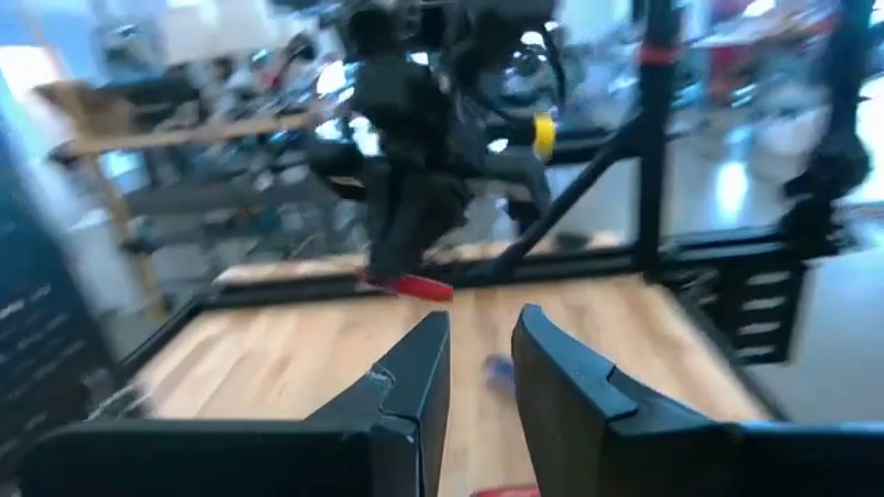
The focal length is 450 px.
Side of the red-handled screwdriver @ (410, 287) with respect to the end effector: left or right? Left!
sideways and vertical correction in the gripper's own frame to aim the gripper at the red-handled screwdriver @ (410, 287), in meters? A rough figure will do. Left: 0.04 meters and down: 0.07 meters.
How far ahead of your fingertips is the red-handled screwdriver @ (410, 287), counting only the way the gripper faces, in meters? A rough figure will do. Approx. 0.19 meters.
